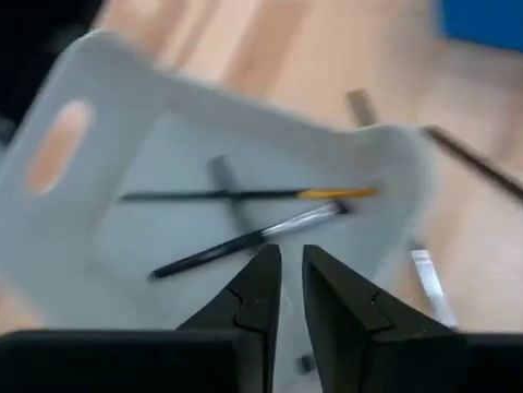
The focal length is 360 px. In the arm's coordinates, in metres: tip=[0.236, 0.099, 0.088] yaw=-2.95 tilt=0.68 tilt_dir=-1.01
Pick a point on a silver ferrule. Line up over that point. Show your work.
Silver ferrule: at (325, 212)
Spot straight below the gripper: (326, 276)
Error right in the image ≈ 0.000 m
Error up in the image ≈ 0.038 m
Image right, in the arm's axes = (cos(yaw), sin(yaw)) = (cos(-2.95), sin(-2.95)) = (-0.982, -0.190)
Image up, in the arm's axes = (-sin(yaw), cos(yaw)) = (0.190, -0.982)
Move = error right · image right + error up · image up = 0.000 · (-0.982, -0.190) + 0.038 · (0.190, -0.982) = (0.007, -0.037) m
Target = tip + move = (0.236, 0.099) + (0.007, -0.037) = (0.243, 0.062) m
Distance to move = √(0.007² + (-0.037)²) = 0.038 m
Lined up already (within 0.02 m)? 0.038 ≥ 0.02, so no
